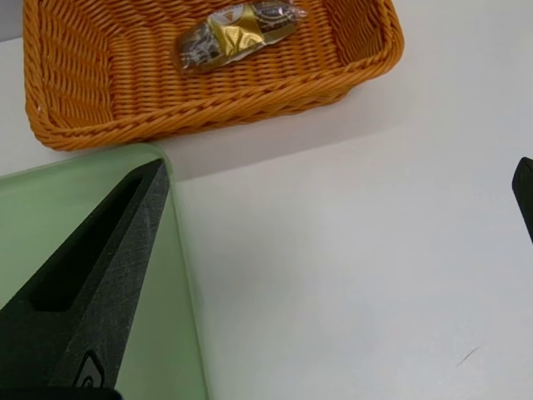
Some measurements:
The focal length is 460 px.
Q: Could you estimate how far the snack is from the camera?
A: 0.426 meters
Q: Sanity check: how long is the snack really?
A: 0.121 meters
